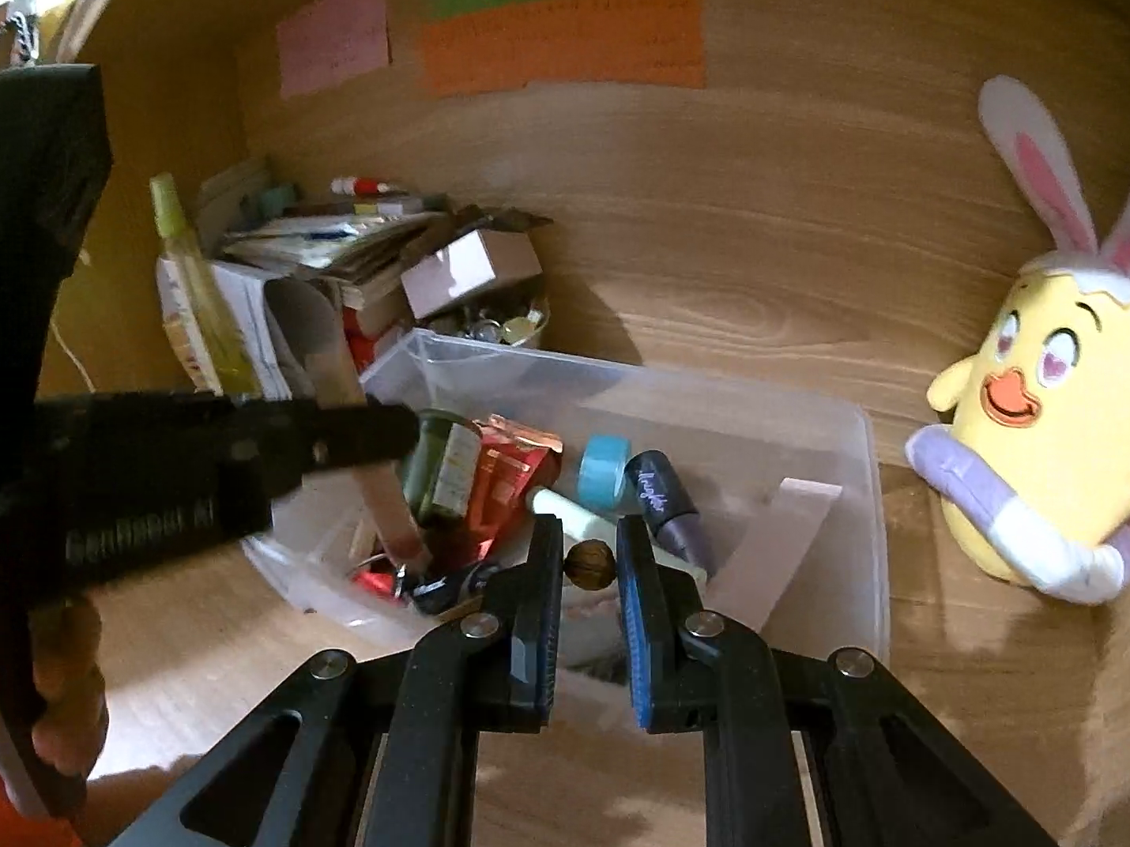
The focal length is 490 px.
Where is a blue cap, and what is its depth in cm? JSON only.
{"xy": [602, 472], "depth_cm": 24.5}
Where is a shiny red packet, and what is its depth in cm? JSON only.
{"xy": [514, 472], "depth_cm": 25.4}
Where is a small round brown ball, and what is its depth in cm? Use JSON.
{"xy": [590, 564], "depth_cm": 12.5}
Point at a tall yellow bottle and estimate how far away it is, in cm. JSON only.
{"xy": [197, 314], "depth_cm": 26.9}
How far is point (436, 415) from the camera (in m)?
0.23
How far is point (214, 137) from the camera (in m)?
0.33
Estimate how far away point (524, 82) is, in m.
0.27
